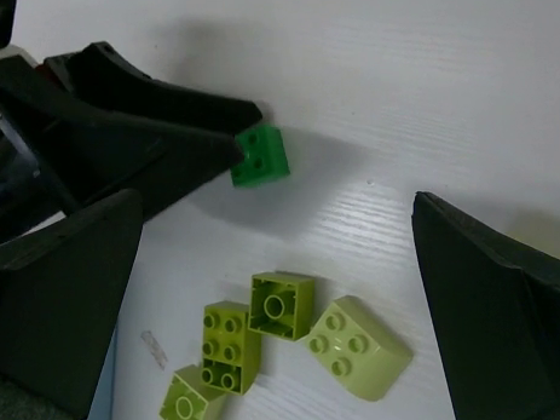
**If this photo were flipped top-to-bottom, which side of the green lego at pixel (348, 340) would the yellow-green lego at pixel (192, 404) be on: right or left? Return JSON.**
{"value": "left"}

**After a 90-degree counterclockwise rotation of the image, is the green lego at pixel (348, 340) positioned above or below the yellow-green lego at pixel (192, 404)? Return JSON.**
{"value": "above"}

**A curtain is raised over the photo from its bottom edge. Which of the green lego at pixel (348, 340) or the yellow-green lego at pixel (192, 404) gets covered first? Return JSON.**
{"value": "the yellow-green lego"}

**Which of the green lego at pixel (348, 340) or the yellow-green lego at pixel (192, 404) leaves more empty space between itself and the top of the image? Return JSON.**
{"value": "the yellow-green lego"}

